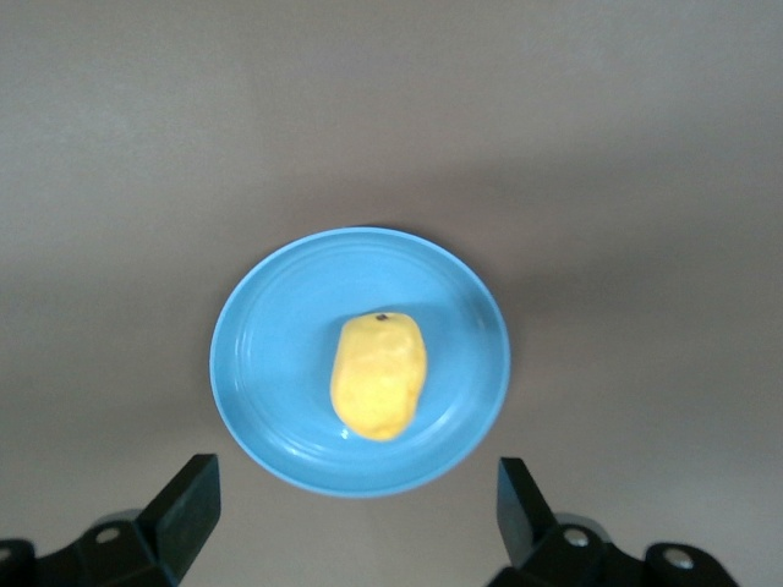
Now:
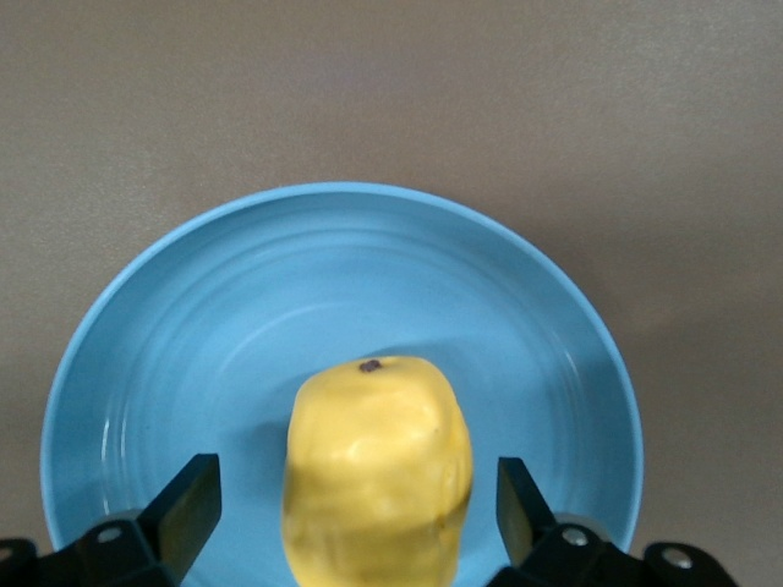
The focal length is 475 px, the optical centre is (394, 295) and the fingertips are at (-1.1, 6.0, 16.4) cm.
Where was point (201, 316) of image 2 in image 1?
[288, 282]
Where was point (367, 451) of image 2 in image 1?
[379, 357]
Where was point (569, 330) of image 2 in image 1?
[479, 302]
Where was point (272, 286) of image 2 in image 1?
[327, 270]
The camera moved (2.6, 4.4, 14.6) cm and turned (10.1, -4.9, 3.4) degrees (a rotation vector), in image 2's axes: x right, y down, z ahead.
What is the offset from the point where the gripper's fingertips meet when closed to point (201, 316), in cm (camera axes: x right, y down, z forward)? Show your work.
Same point in image 1: (288, 282)
Lens distortion: small
Corrected for the turn = (288, 282) rotated by (-10.1, 4.9, -3.4) degrees = (331, 371)
Disparity in x = 331 - 201 = 130 px
Pixels from centre = 331 - 394 = -63 px
Depth = (focal length · move right - pixels from centre · move ahead) / disparity = (475 · 2.6 - (-63) · 14.6) / 130 = (1235 - (-919.8)) / 130 = 2154.8 / 130 = 16.6 cm
Right of the camera = (x - centre x) · depth / focal length = (201 - 394) · 16.6 / 475 = -6.7 cm
Down from the camera = (y - centre y) · depth / focal length = (316 - 295) · 16.6 / 475 = 0.7 cm
From the fingertips = (right, down, depth) - fingertips = (-6.7, 0.7, 16.6) - (-1.1, 6.0, 16.4) = (-5.6, -5.3, 0.2) cm
Would the fingertips close on that exact spot? no
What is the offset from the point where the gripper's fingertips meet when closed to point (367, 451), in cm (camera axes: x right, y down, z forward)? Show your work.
Same point in image 1: (379, 357)
Lens distortion: small
Corrected for the turn = (379, 357) rotated by (-10.1, 4.9, -3.4) degrees = (426, 445)
Disparity in x = 426 - 367 = 59 px
Pixels from centre = 426 - 394 = 32 px
Depth = (focal length · move right - pixels from centre · move ahead) / disparity = (475 · 2.6 - 32 · 14.6) / 59 = (1235 - 467.2) / 59 = 767.8 / 59 = 13.0 cm
Right of the camera = (x - centre x) · depth / focal length = (367 - 394) · 13.0 / 475 = -0.7 cm
Down from the camera = (y - centre y) · depth / focal length = (451 - 295) · 13.0 / 475 = 4.3 cm
From the fingertips = (right, down, depth) - fingertips = (-0.7, 4.3, 13.0) - (-1.1, 6.0, 16.4) = (0.4, -1.7, -3.4) cm
Would the fingertips close on that exact spot? no
